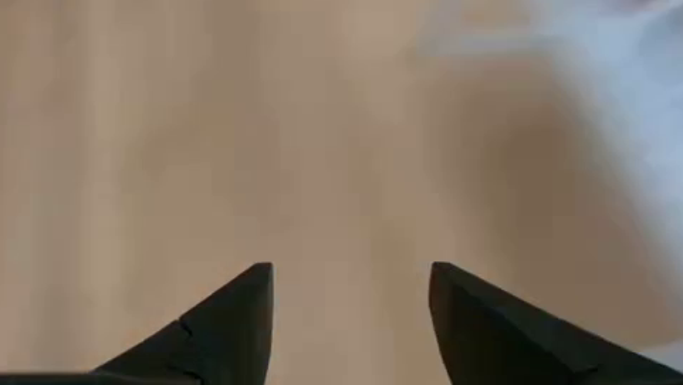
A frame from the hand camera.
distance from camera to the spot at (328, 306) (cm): 31.3
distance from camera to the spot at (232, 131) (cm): 36.9
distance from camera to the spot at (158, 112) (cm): 36.2
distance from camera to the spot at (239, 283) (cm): 9.1
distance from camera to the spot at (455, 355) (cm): 9.3
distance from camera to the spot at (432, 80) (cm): 44.4
